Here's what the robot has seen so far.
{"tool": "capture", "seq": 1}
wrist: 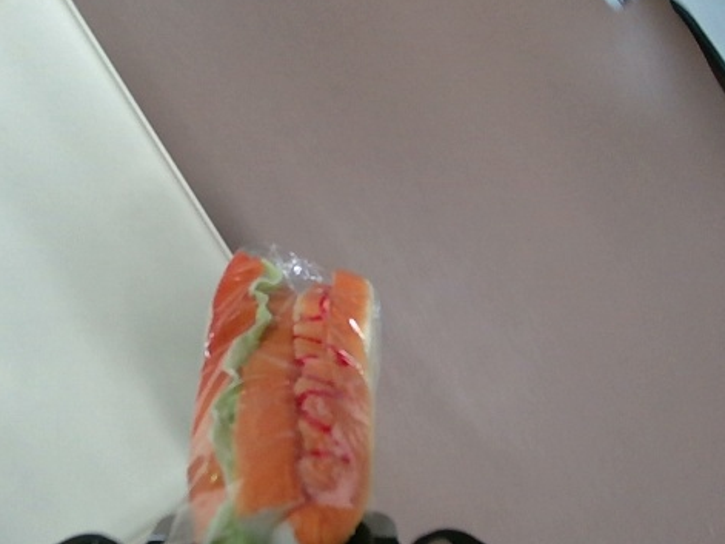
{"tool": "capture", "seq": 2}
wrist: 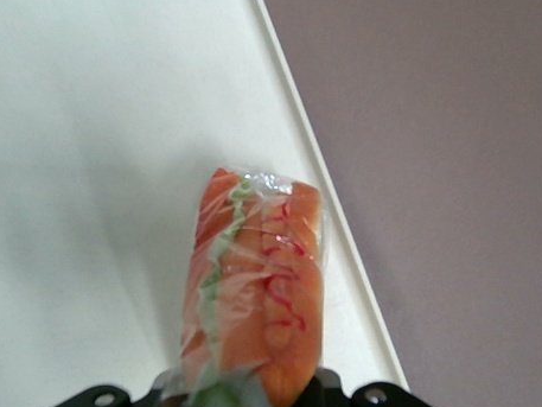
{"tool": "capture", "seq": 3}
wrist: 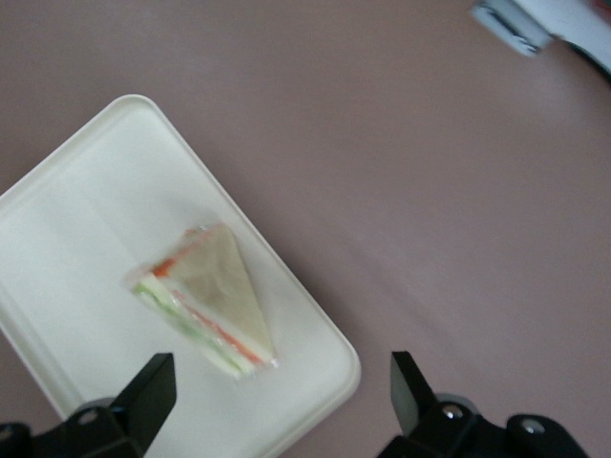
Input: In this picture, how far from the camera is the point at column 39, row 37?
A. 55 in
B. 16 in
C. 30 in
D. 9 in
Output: B. 16 in
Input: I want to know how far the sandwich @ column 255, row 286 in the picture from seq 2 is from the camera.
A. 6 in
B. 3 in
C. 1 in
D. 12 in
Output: A. 6 in
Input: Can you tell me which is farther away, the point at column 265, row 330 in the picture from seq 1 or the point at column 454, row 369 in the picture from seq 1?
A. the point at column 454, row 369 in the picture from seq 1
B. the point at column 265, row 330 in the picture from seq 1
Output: A. the point at column 454, row 369 in the picture from seq 1
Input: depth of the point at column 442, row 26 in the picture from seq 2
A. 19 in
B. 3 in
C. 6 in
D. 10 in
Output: D. 10 in
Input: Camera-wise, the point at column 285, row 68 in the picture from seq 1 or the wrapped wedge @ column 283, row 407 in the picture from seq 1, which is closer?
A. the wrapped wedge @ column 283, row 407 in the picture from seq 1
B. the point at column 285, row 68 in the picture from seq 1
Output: A. the wrapped wedge @ column 283, row 407 in the picture from seq 1
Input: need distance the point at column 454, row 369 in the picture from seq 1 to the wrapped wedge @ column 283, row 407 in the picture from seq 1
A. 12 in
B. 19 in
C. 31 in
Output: A. 12 in
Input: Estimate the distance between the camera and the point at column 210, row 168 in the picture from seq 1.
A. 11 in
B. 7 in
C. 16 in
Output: C. 16 in
